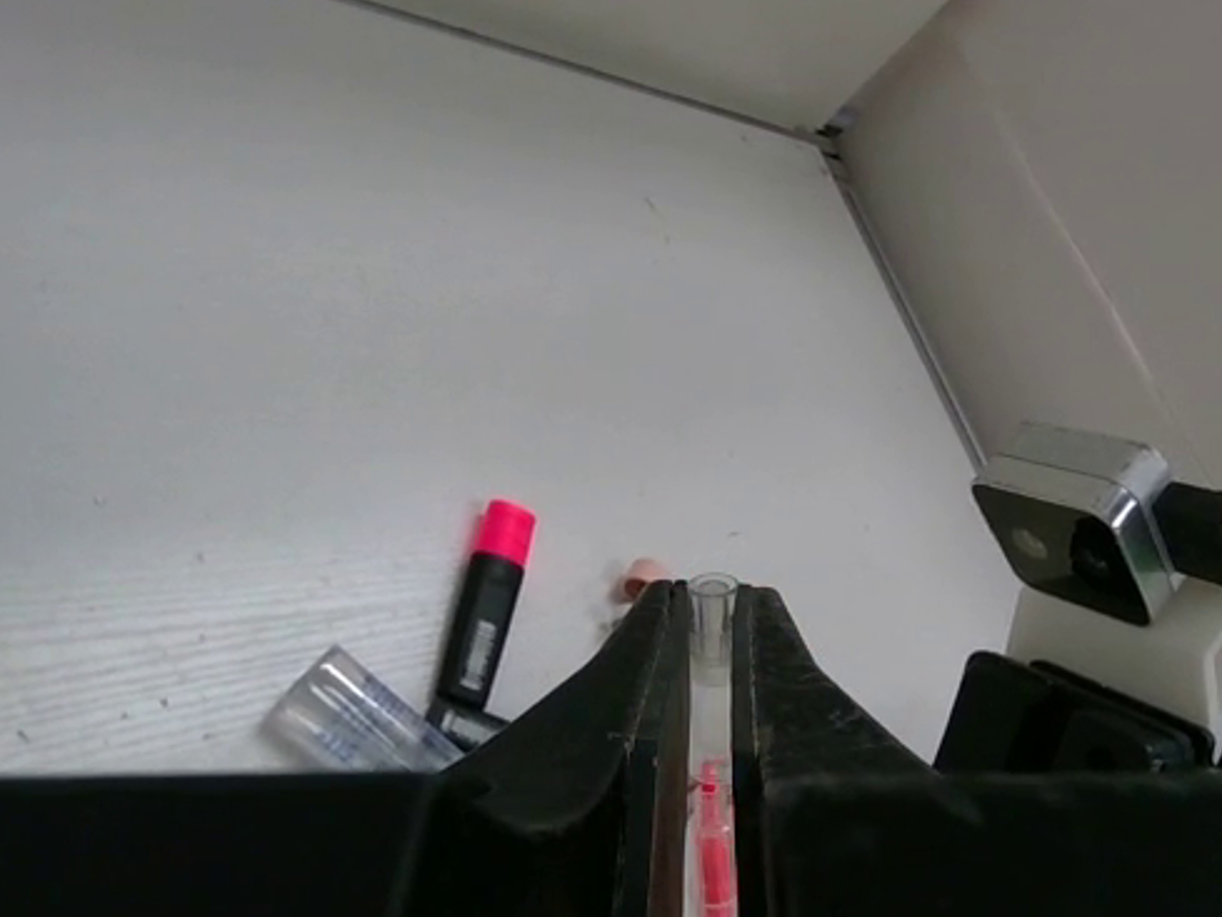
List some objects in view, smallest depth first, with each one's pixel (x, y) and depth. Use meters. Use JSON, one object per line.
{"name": "pink marker", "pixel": [496, 568], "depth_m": 0.463}
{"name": "small pink object", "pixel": [503, 530], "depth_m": 0.476}

